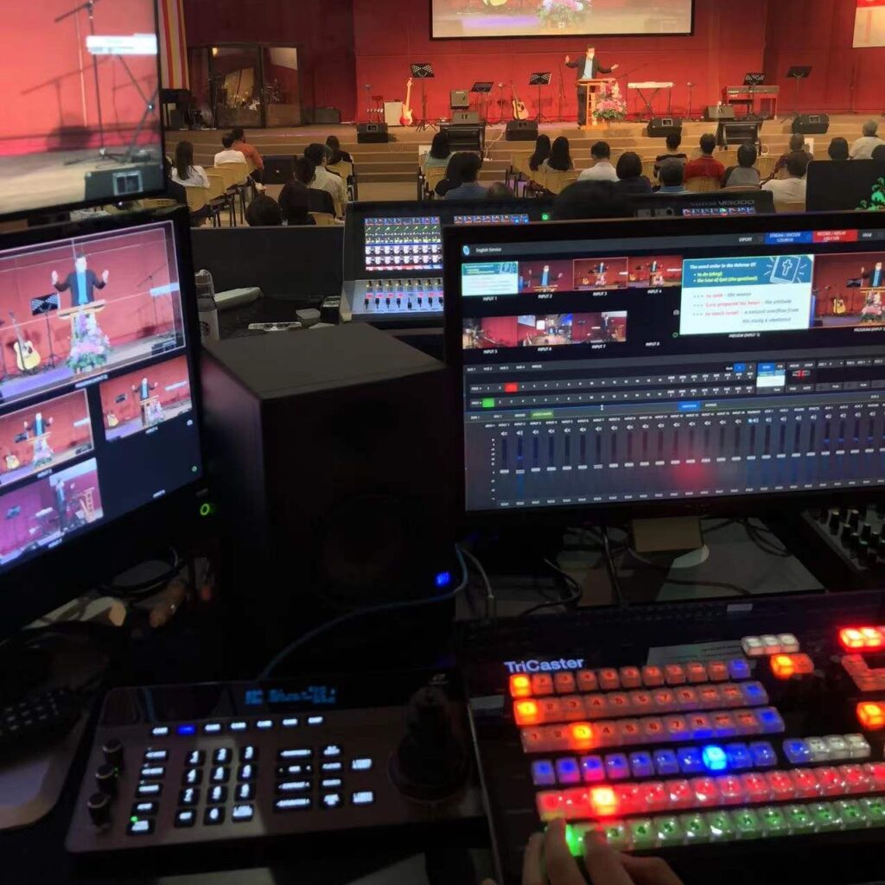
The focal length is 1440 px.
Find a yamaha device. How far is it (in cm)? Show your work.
Location: (410, 256)
Edge pixels: (342, 295), (550, 200)
Span in pixels = √((550 - 342)² + (295 - 200)²) = 229 px
Physical span ≈ 55.8 cm
Depth = focal length × physical span / span in pixels = 1440 × 55.8 / 229 = 350.9 cm
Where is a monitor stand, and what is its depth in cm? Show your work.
Location: (671, 540)
Edge pixels: (630, 529), (709, 549)
Span in pixels = √((709 - 630)² + (549 - 529)²) = 81 px
Physical span ≈ 11.6 cm
Depth = focal length × physical span / span in pixels = 1440 × 11.6 / 81 = 206.2 cm
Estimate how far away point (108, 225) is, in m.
1.809
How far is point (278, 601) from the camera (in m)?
1.802
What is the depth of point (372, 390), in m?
1.770
